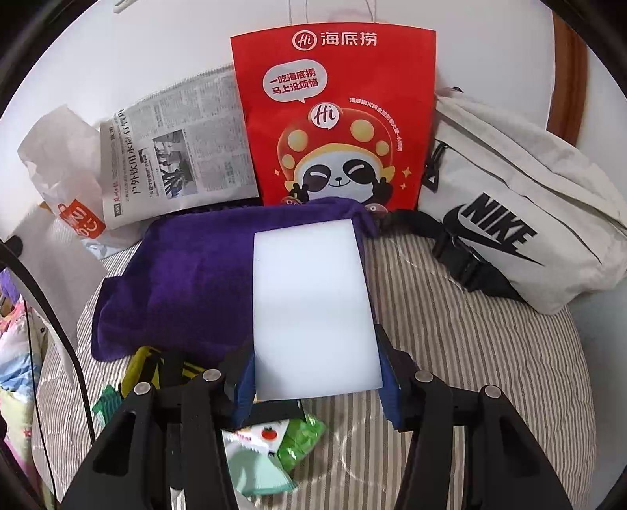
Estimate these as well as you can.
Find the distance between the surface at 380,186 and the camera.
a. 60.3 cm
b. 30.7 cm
b. 30.7 cm
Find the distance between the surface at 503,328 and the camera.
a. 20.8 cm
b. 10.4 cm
a. 20.8 cm
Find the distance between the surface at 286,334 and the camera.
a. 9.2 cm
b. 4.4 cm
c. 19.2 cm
a. 9.2 cm
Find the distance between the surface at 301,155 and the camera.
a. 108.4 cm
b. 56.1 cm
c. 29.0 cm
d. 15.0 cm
c. 29.0 cm
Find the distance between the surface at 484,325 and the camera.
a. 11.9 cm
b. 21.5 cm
b. 21.5 cm
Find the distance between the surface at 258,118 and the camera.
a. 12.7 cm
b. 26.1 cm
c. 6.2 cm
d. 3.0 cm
b. 26.1 cm
